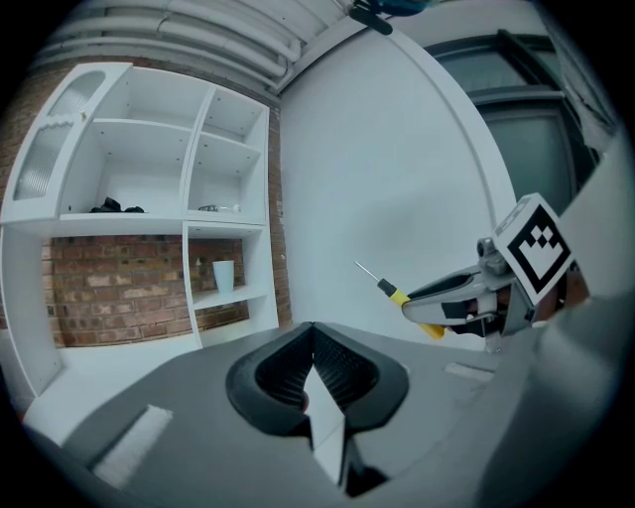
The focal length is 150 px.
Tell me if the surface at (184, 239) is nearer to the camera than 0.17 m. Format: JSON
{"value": false}
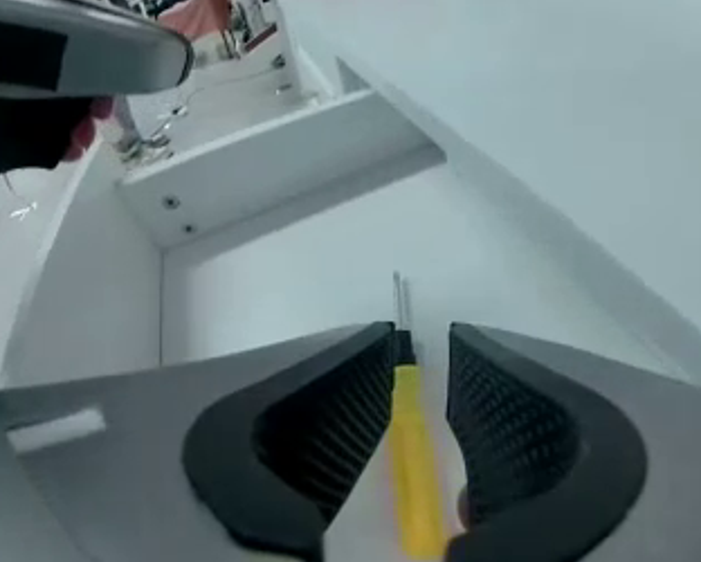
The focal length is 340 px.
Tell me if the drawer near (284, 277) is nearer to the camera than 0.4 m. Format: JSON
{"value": true}
